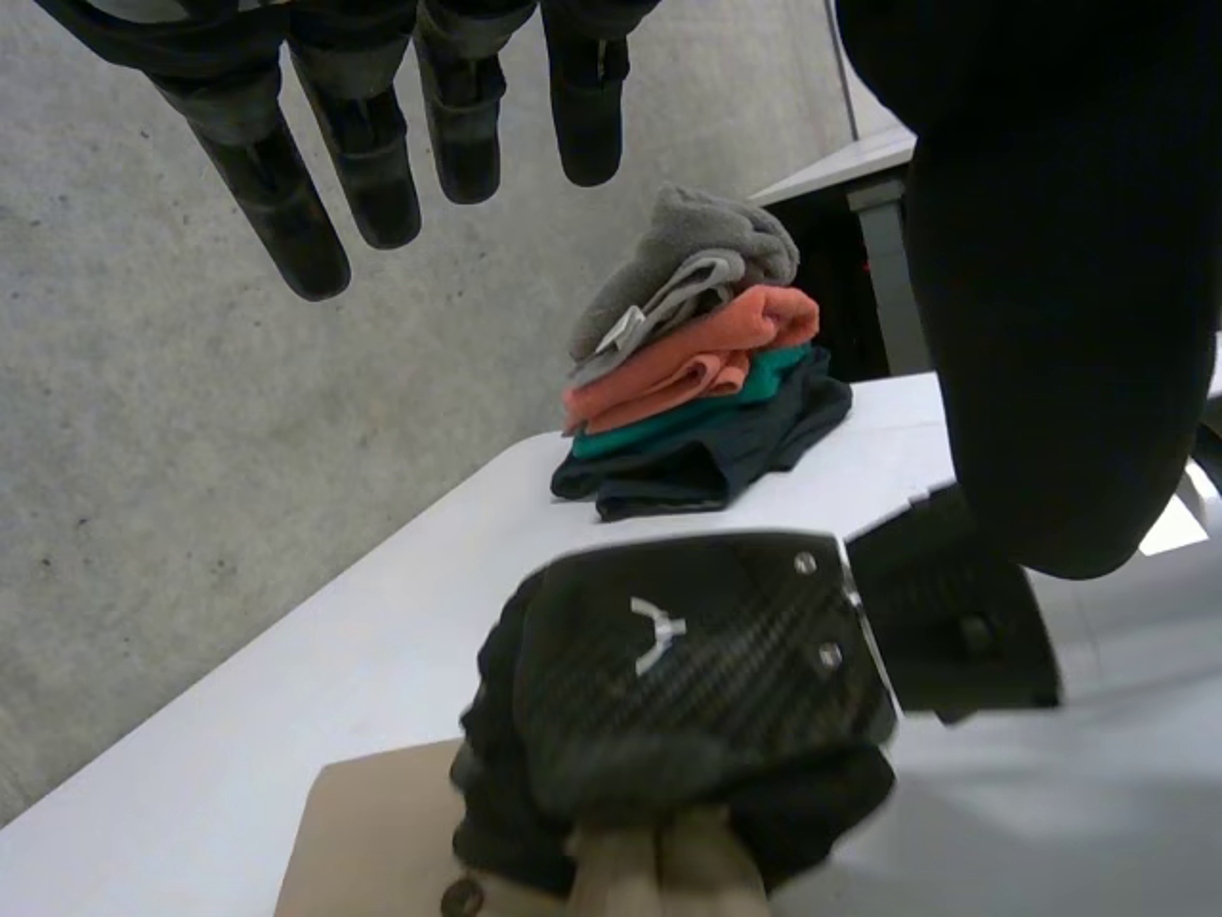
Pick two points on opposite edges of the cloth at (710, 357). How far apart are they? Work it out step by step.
True size ≈ 23.4 cm
Edges: (585, 427), (813, 302)
Apparent size = √((813 - 585)² + (427 - 302)²) = 260 px
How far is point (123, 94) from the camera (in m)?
0.646
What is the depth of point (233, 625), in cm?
68.8
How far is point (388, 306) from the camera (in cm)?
86.8
